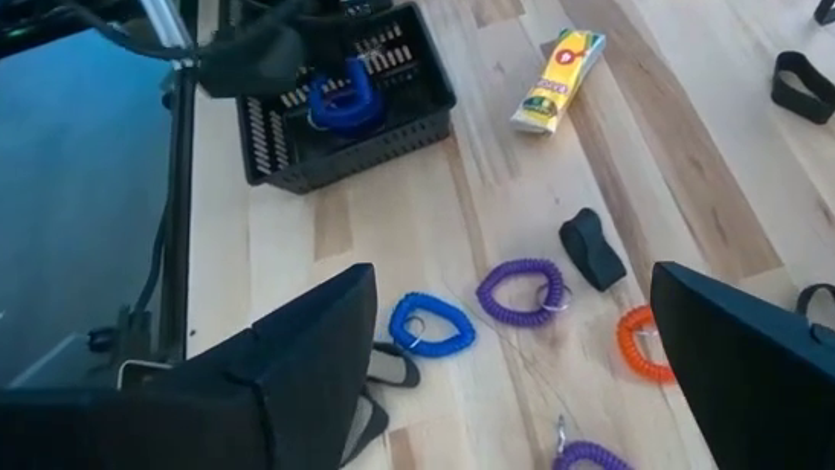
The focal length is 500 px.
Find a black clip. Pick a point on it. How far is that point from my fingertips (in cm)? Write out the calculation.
Where the fingertips would meet: pixel (524, 280), depth ≈ 10.9 cm
Black clip: pixel (593, 247), depth ≈ 30.5 cm
Forward = object depth - fingertip depth = 30.5 - 10.9 = 19.6 cm
Right of the fingertips ≈ 6.1 cm
Down from the fingertips ≈ 1.3 cm
Distance = sqrt(forward^2 + right^2 + down^2) = sqrt(19.6^2 + 6.1^2 + 1.3^2) = 20.6 cm
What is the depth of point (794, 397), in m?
0.07
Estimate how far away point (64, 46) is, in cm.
196.3
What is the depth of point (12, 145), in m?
1.76
